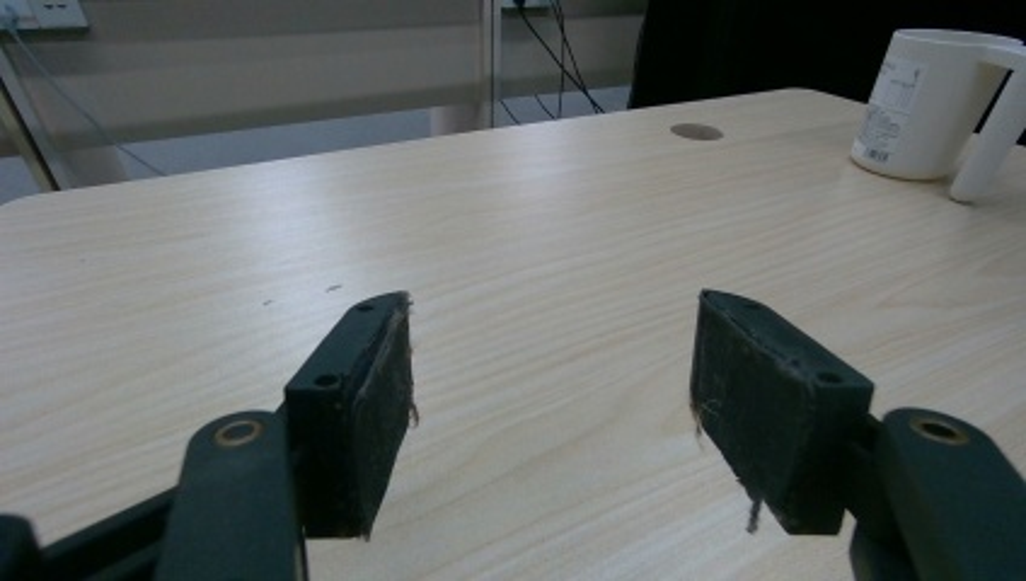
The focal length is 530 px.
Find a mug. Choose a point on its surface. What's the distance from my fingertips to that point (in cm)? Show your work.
Where the fingertips would meet: at (560, 320), depth ≈ 11.2 cm
Mug: at (923, 102), depth ≈ 36.8 cm
Ahead = object depth − fingertip depth = 36.8 − 11.2 = 25.6 cm
Right of the fingertips ≈ 28.2 cm
Down from the fingertips ≈ -13.9 cm
Total distance = √(ahead² + right² + down²) = √(25.6² + 28.2² + (-13.9)²) = 40.5 cm
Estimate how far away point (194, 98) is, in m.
1.222
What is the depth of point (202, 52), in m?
1.183
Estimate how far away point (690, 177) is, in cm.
39.4
